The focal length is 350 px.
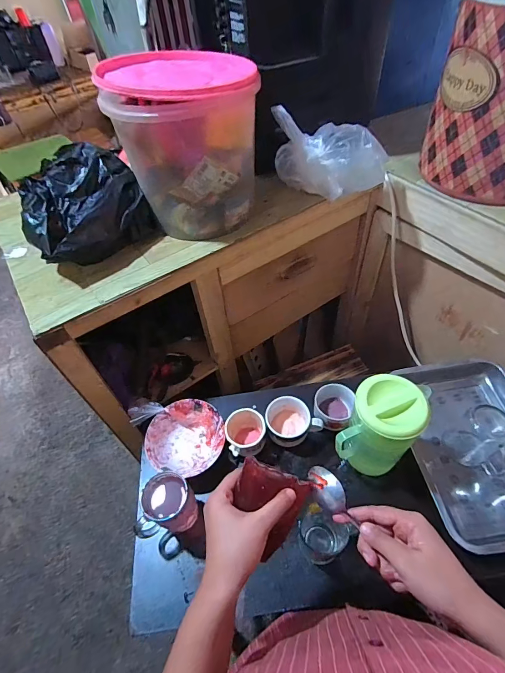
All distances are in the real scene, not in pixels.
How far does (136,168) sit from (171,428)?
1.645 feet

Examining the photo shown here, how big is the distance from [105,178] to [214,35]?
1.333 ft

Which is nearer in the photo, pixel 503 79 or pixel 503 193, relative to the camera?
pixel 503 79

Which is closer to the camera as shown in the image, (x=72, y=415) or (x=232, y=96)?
(x=232, y=96)

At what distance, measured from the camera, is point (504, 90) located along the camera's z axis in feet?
1.84

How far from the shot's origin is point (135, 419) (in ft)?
2.33

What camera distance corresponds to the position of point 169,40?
3.432 ft

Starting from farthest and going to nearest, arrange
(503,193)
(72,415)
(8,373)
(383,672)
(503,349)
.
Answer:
(8,373) → (72,415) → (503,349) → (503,193) → (383,672)

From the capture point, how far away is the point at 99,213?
2.006 feet

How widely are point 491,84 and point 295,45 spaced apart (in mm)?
355

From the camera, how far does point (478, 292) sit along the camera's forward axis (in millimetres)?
780

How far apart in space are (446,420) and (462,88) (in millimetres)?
614

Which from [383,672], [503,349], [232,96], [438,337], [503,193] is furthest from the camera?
[438,337]

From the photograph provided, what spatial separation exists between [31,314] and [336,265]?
77.0cm

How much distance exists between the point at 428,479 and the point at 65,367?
0.67 m

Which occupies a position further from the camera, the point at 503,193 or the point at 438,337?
the point at 438,337

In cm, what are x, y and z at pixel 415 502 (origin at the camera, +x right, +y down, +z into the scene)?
(28.4, 29.0, 61.4)

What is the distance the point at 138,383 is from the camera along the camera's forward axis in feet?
2.81

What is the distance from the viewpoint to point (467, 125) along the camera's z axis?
62.3cm

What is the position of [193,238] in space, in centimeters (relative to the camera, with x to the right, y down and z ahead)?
(-11.4, -18.9, 67.8)

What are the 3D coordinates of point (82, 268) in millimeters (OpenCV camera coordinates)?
(-315, -127, 650)

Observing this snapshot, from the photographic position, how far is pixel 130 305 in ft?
2.07

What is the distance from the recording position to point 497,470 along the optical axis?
643mm
